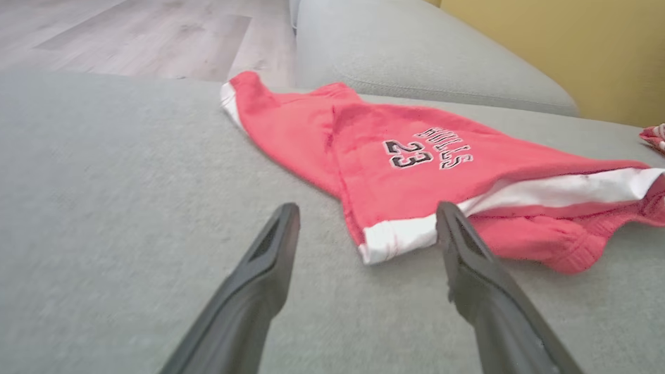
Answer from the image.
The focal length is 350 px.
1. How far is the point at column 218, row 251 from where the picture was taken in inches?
7.8
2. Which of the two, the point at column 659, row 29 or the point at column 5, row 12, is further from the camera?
point at column 5, row 12
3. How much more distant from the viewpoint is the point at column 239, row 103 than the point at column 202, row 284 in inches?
4.8
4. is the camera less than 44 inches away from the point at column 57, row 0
no
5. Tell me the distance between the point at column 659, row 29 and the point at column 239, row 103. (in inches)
30.0
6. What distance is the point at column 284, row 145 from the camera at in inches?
10.6
